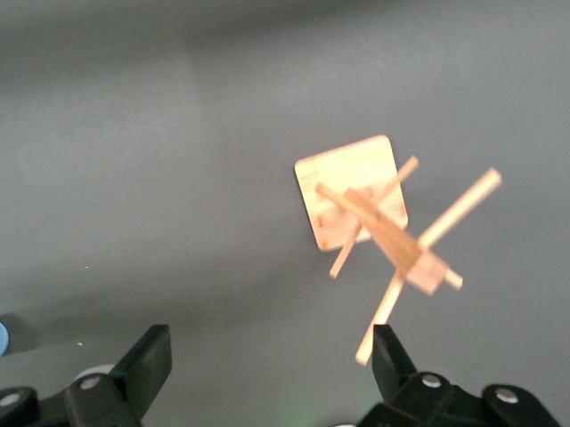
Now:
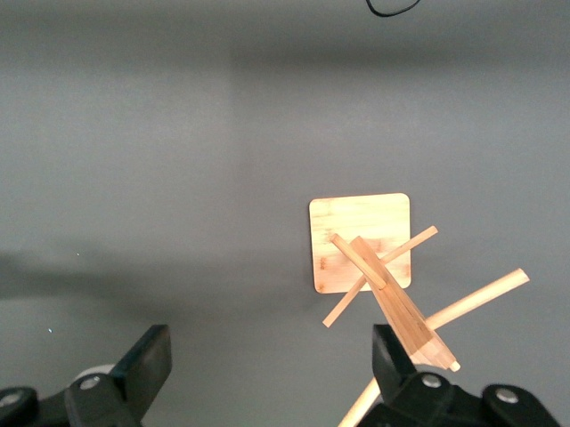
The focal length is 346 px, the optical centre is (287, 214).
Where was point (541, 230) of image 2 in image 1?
[523, 141]
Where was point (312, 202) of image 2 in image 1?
[296, 164]
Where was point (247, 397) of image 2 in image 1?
[279, 362]
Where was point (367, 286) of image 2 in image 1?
[364, 231]
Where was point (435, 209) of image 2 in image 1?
[416, 144]
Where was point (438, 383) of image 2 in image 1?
on the gripper
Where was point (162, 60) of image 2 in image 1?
[117, 59]
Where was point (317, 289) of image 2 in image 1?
[320, 247]
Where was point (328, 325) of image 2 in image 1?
[335, 274]
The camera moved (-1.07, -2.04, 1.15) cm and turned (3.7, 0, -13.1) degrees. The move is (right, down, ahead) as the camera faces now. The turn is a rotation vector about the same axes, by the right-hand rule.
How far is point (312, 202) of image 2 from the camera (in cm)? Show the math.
In image 1: (296, 164)
Lens distortion: small
With the camera's turn undone = (296, 164) rotated by (-3.7, 0, 13.1) degrees = (304, 190)
Parallax in y = 190 − 202 = -12 px
Pixels from centre = 190 − 214 = -24 px
Depth = (focal length × move down − pixels from centre × move ahead) / parallax = (346 × (-2.04) − (-24) × 1.15) / (-12) = (-705.84 − (-27.6)) / (-12) = -678.24 / (-12) = 56.5 cm
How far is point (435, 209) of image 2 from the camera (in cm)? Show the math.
In image 1: (416, 144)
Lens distortion: small
With the camera's turn undone = (416, 144) rotated by (-3.7, 0, 13.1) degrees = (425, 197)
Parallax in y = 197 − 209 = -12 px
Pixels from centre = 197 − 214 = -17 px
Depth = (focal length × move down − pixels from centre × move ahead) / parallax = (346 × (-2.04) − (-17) × 1.15) / (-12) = (-705.84 − (-19.55)) / (-12) = -686.29 / (-12) = 57.2 cm
